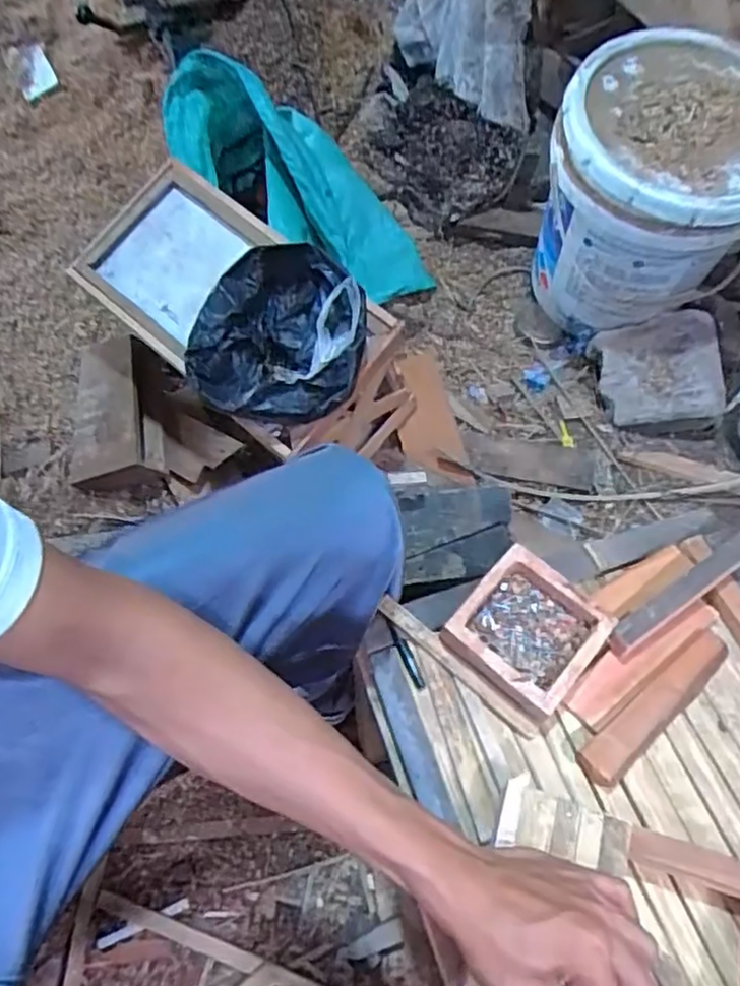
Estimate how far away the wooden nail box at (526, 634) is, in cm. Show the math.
Endpoints: (475, 587), (581, 676)
True span: about 10.5 cm
Span in the image = sqrt((581 - 475)^2 + (676 - 587)^2) = 138 px
Focal length: about 670 px
Depth = focal length * true span / span in the image = 670 * 10.5 / 138 = 51.0 cm
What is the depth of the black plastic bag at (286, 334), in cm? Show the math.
Endpoints: (283, 243), (282, 426)
True span: about 19.7 cm
Span in the image = sqrt((283 - 282)^2 + (426 - 243)^2) = 183 px
Depth = focal length * true span / span in the image = 670 * 19.7 / 183 = 72.1 cm
